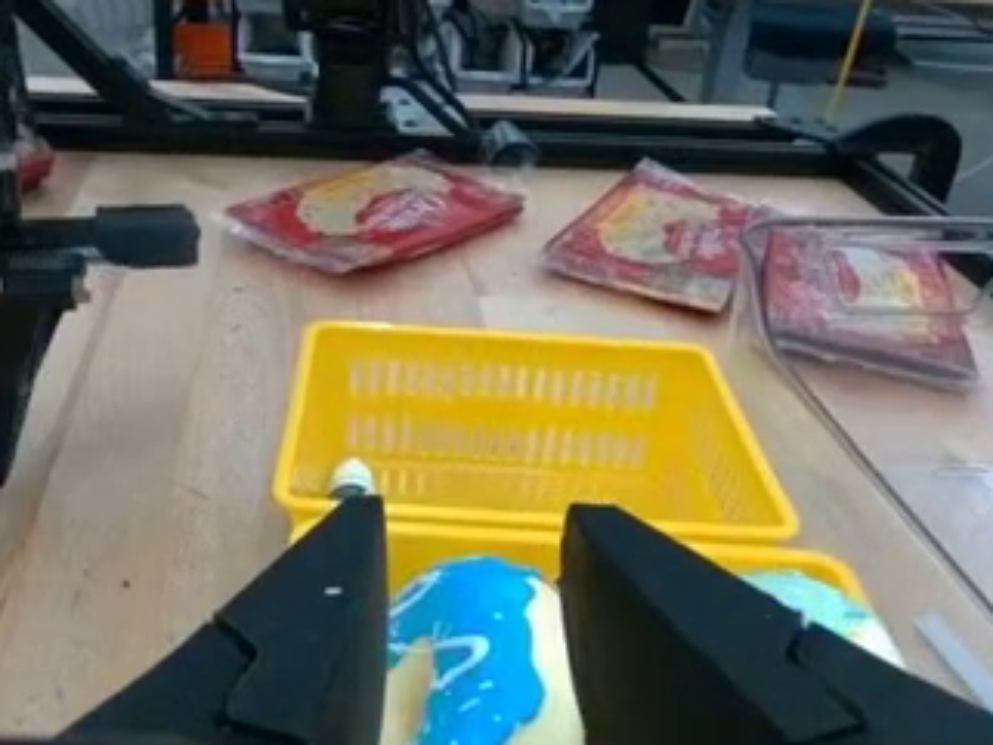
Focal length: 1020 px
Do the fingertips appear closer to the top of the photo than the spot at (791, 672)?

yes

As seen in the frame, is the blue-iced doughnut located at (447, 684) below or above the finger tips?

below

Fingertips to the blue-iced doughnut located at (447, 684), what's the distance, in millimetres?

119 mm

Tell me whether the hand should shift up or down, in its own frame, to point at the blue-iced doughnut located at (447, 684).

down

